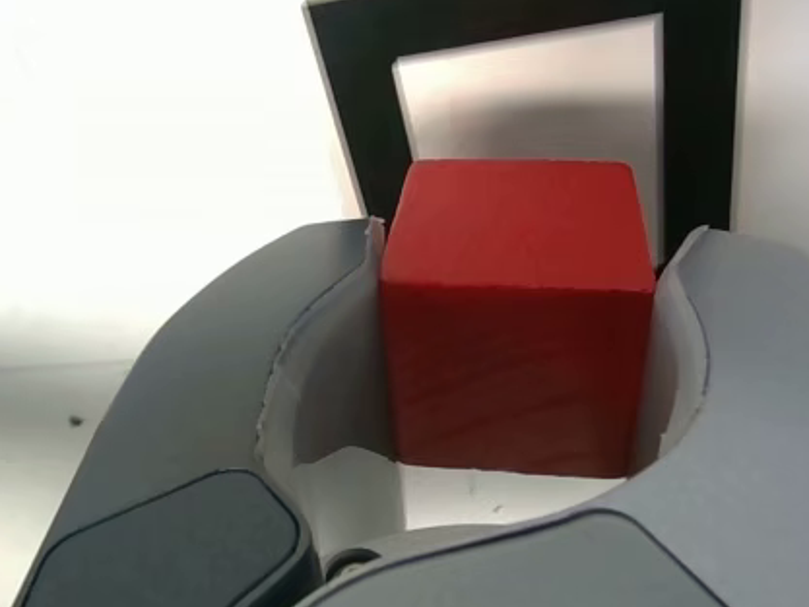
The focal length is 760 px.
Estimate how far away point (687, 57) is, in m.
0.172
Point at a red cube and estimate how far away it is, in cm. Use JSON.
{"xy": [515, 276], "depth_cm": 10.8}
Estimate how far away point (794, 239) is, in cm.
19.8
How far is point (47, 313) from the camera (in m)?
0.259
